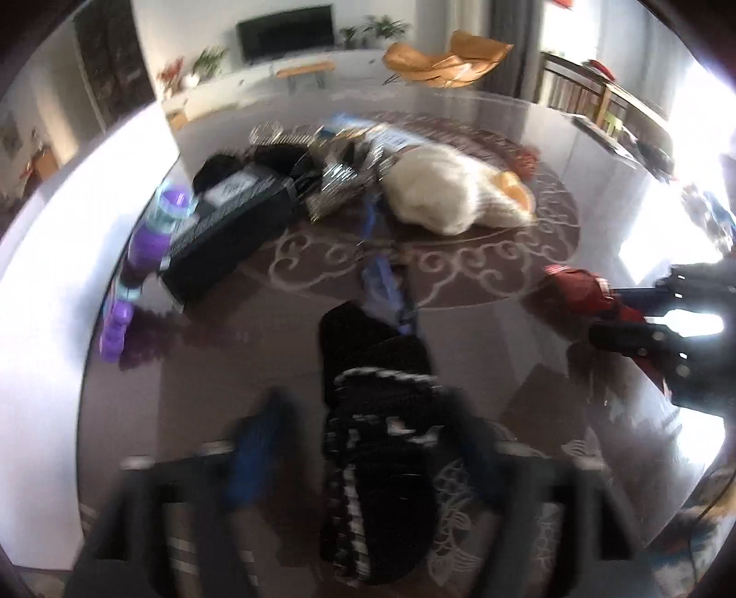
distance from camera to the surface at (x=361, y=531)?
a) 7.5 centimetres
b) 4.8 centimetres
a
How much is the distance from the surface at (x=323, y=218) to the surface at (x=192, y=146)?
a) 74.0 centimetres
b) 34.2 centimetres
b
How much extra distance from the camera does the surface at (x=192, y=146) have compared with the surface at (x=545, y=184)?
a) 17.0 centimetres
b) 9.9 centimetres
b
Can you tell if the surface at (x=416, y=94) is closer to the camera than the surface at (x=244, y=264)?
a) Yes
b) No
b
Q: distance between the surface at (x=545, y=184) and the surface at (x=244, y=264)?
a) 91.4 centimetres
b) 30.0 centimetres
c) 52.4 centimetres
b
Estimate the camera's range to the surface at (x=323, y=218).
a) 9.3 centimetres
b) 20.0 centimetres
b
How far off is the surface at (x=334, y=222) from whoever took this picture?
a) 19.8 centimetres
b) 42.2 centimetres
a
